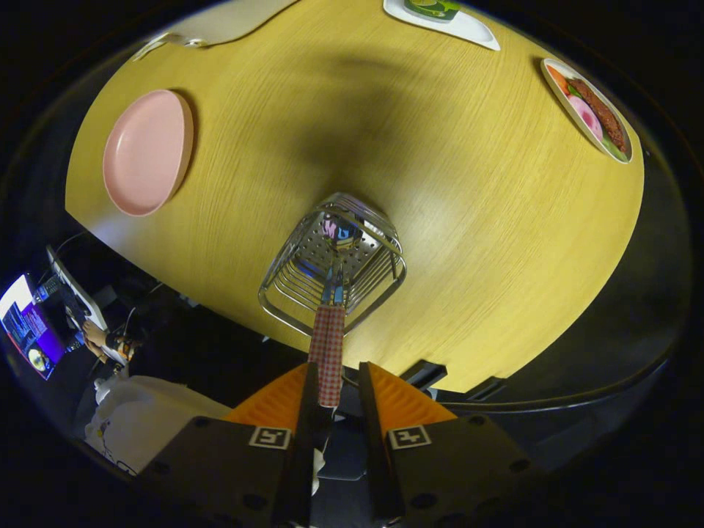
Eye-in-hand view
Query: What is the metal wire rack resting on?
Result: The metal wire rack is resting on the wooden table.
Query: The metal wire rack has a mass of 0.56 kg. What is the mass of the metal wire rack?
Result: The metal wire rack has a mass of 0.56 kg.
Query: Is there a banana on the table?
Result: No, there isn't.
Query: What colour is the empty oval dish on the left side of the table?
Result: Pink.
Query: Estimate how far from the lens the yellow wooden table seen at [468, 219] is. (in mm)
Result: 212
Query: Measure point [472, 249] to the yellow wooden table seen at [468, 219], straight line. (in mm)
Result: 37
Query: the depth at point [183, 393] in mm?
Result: 228
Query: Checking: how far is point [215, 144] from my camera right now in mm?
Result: 200
